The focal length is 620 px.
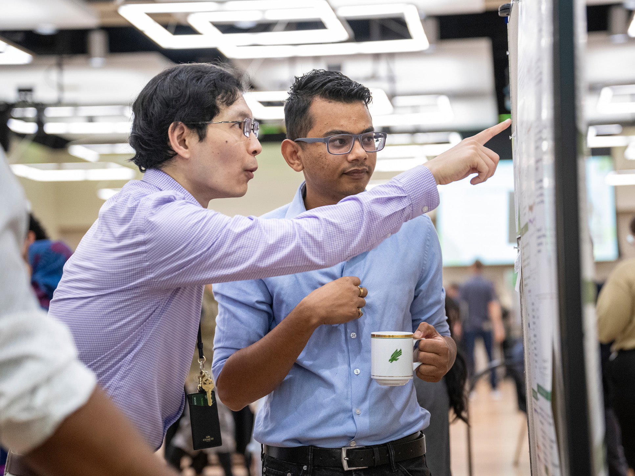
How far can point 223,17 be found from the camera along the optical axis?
3959mm

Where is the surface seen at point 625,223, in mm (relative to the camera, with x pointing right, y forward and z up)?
(6558, 13273, 308)

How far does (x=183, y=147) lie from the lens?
1.36 meters

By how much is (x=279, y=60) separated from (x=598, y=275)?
8041 mm

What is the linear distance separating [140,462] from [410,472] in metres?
0.89

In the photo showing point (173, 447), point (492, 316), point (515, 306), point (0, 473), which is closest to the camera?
point (0, 473)

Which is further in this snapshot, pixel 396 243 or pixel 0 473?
pixel 0 473

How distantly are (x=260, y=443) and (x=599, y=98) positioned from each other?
7501 mm

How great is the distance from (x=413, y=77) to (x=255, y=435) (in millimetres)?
7217

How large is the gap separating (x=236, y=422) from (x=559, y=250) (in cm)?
403

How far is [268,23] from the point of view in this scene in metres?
6.55

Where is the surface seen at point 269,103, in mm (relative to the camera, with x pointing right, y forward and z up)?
(-534, 6930, 1495)

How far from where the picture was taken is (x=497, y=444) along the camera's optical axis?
19.2ft

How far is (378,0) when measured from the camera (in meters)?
4.23

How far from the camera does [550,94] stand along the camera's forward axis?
0.69 metres

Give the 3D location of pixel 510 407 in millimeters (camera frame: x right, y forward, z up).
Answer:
(2616, 8422, -2292)

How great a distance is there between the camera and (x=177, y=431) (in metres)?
4.20

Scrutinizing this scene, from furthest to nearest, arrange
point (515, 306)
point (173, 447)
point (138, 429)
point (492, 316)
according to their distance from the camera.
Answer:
point (515, 306), point (492, 316), point (173, 447), point (138, 429)

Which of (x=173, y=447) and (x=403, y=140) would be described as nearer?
(x=173, y=447)

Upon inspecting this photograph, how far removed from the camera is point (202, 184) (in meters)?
1.35

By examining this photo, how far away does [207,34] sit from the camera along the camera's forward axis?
4.20 meters

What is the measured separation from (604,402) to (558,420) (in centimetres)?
317
